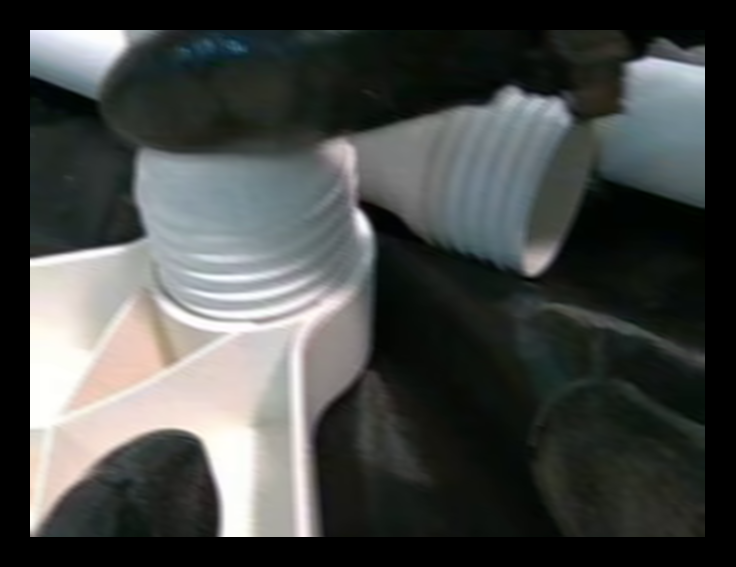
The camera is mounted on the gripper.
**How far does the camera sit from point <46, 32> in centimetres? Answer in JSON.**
{"result_cm": 32.5}

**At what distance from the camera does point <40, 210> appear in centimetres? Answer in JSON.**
{"result_cm": 28.8}

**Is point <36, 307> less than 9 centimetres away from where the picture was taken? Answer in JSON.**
{"result": false}

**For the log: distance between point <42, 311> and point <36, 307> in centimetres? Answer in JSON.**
{"result_cm": 0.2}

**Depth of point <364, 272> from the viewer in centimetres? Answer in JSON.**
{"result_cm": 20.5}

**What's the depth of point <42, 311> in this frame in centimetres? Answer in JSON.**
{"result_cm": 21.7}

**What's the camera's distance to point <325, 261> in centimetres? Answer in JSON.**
{"result_cm": 19.4}

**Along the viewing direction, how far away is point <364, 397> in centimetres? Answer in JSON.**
{"result_cm": 22.0}

